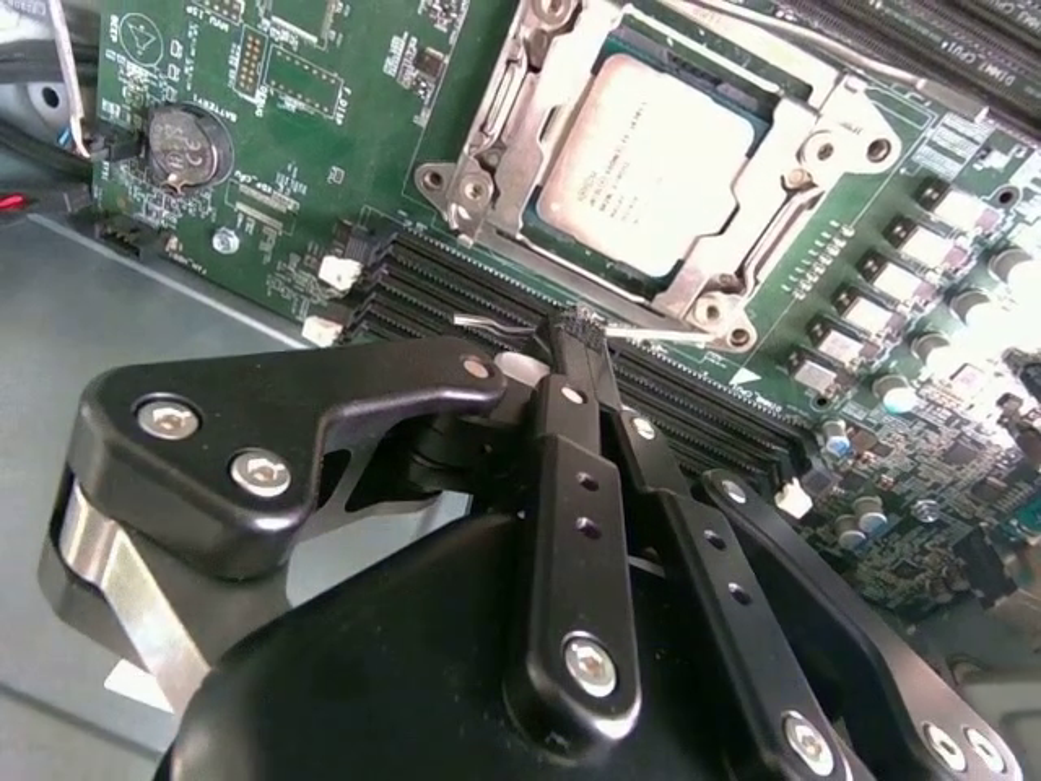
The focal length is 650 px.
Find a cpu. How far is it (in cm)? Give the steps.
Position in the image: (649, 158)
Endpoints: (610, 256), (691, 87)
Span in pixels = sqrt((691 - 610)**2 + (256 - 87)**2) = 187 px
Real span ~ 4.3 cm
Distance from the camera = focal length * real span / span in pixels = 650 * 4.3 / 187 = 14.9 cm
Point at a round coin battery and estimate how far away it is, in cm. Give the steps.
Position in the image: (181, 147)
Endpoints: (145, 148), (233, 148)
Span in pixels = 233 - 145 = 88 px
Real span ~ 2.5 cm
Distance from the camera = focal length * real span / span in pixels = 650 * 2.5 / 88 = 18.5 cm
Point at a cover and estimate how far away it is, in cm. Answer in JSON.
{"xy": [736, 257], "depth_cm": 16.2}
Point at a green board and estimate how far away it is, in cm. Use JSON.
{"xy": [293, 96], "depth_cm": 16.9}
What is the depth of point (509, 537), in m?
0.088
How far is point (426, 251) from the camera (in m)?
0.179
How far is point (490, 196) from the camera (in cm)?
16.5
